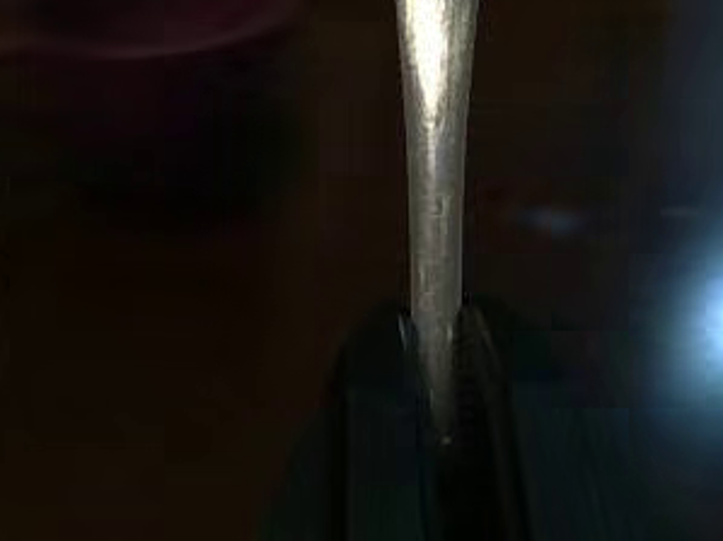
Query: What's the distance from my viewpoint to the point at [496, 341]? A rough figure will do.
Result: It's about 97 mm away.
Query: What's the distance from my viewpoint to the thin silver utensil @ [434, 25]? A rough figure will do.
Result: It's about 111 mm away.
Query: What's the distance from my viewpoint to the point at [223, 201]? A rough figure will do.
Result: It's about 345 mm away.
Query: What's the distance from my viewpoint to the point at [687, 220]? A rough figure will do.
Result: It's about 354 mm away.
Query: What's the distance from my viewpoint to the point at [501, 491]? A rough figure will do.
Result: It's about 81 mm away.
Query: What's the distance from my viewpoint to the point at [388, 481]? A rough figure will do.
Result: It's about 78 mm away.
